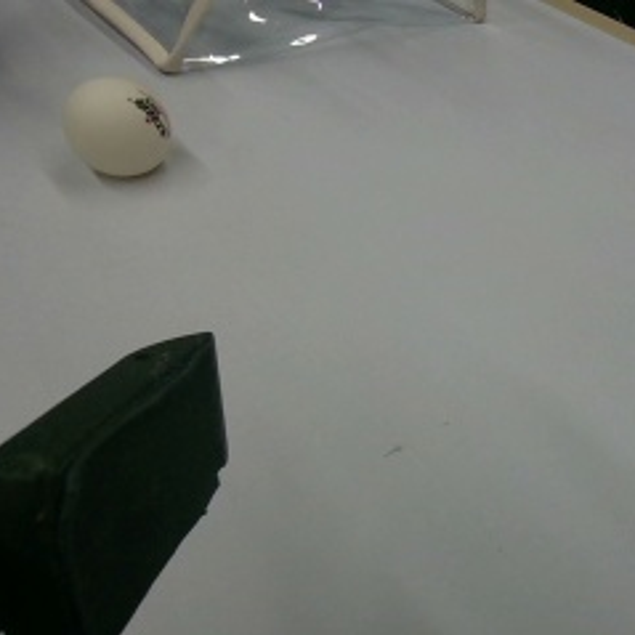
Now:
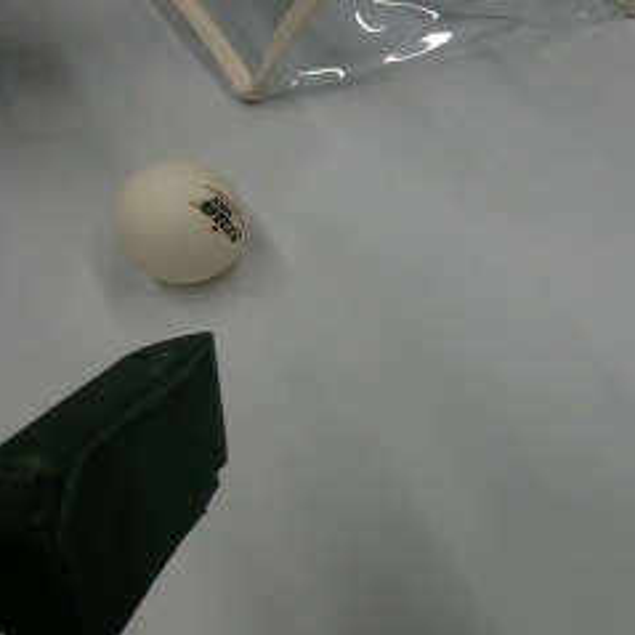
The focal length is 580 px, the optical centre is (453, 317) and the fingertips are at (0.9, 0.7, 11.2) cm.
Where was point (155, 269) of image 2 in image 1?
[98, 160]
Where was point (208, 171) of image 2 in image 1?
[139, 85]
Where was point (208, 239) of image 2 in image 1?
[142, 131]
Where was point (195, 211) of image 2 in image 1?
[131, 105]
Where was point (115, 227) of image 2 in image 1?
[65, 125]
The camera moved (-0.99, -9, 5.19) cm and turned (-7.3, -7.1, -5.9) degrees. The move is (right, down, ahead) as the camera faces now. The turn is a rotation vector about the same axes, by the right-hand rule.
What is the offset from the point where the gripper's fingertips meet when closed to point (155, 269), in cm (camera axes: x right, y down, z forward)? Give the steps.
Match in image 1: (98, 160)
Lens distortion: small
Corrected for the turn = (98, 160) rotated by (7.3, 7.1, 5.9) degrees = (198, 58)
Parallax in y = 58 − 269 = -211 px
Pixels from centre = 58 − 317 = -259 px
Depth = (focal length × move down − pixels from centre × move ahead) ÷ parallax = (580 × (-9) − (-259) × 5.19) ÷ (-211) = (-5220 − (-1344.21)) ÷ (-211) = -3875.79 ÷ (-211) = 18.4 cm
Right of the camera = (x − centre x) × depth ÷ focal length = (155 − 453) × 18.4 ÷ 580 = -9.5 cm
Down from the camera = (y − centre y) × depth ÷ focal length = (269 − 317) × 18.4 ÷ 580 = -1.5 cm
From the fingertips = (right, down, depth) − fingertips = (-9.5, -1.5, 18.4) − (0.9, 0.7, 11.2) = (-10.4, -2.2, 7.2) cm
Between the fingers? no
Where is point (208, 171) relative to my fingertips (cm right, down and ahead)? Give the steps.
Match in image 1: (139, 85)
Lens distortion: small
Corrected for the turn = (139, 85) rotated by (7.3, 7.1, 5.9) degrees = (239, -18)
Parallax in y = -18 − 171 = -189 px
Pixels from centre = -18 − 317 = -335 px
Depth = (focal length × move down − pixels from centre × move ahead) ÷ parallax = (580 × (-9) − (-335) × 5.19) ÷ (-189) = (-5220 − (-1738.65)) ÷ (-189) = -3481.35 ÷ (-189) = 18.4 cm
Right of the camera = (x − centre x) × depth ÷ focal length = (208 − 453) × 18.4 ÷ 580 = -7.8 cm
Down from the camera = (y − centre y) × depth ÷ focal length = (171 − 317) × 18.4 ÷ 580 = -4.6 cm
From the fingertips = (right, down, depth) − fingertips = (-7.8, -4.6, 18.4) − (0.9, 0.7, 11.2) = (-8.7, -5.3, 7.2) cm
Between the fingers? no
